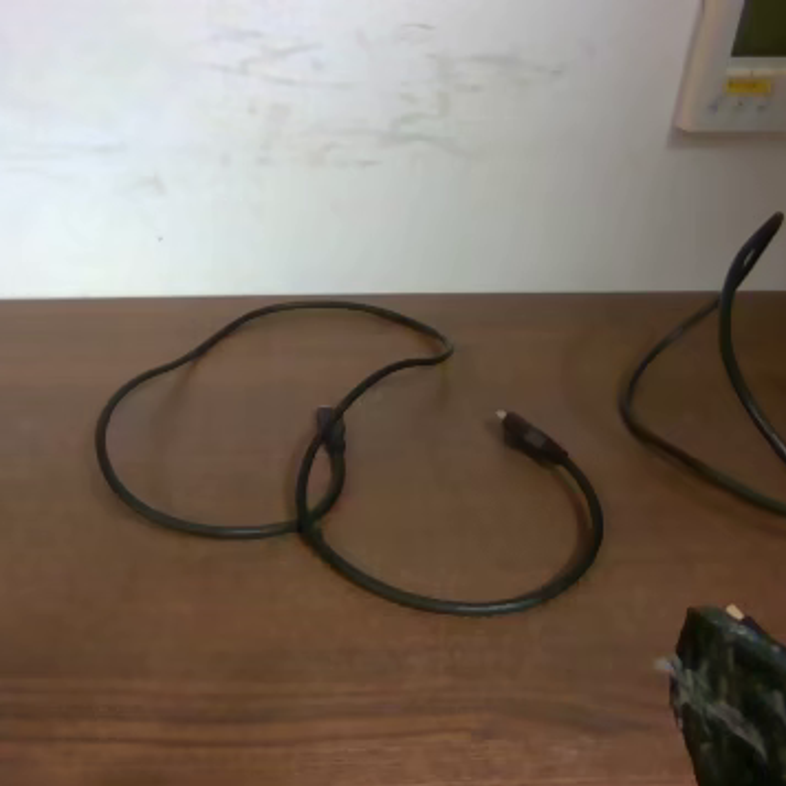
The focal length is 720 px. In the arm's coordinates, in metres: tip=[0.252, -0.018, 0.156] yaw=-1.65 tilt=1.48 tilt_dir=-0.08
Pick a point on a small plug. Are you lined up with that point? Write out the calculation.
Small plug: at (522, 437)
Spot straight below the gripper: below the picture
Gap right in the picture ≈ 0.113 m
Gap up in the picture ≈ 0.291 m
Picture right, in the arm's axes = (cos(yaw), sin(yaw)) = (cos(-1.65), sin(-1.65)) = (-0.079, -0.997)
Picture up, in the arm's axes = (-sin(yaw), cos(yaw)) = (0.997, -0.079)
Move = gap right * picture right + gap up * picture up = 0.113 * (-0.079, -0.997) + 0.291 * (0.997, -0.079) = (0.281, -0.136) m
Target = tip + move = (0.252, -0.018) + (0.281, -0.136) = (0.533, -0.154) m
Distance to move = sqrt(0.281^2 + (-0.136)^2) = 0.312 m
Lined up (within 0.02 m)? 0.312 >= 0.02, so no
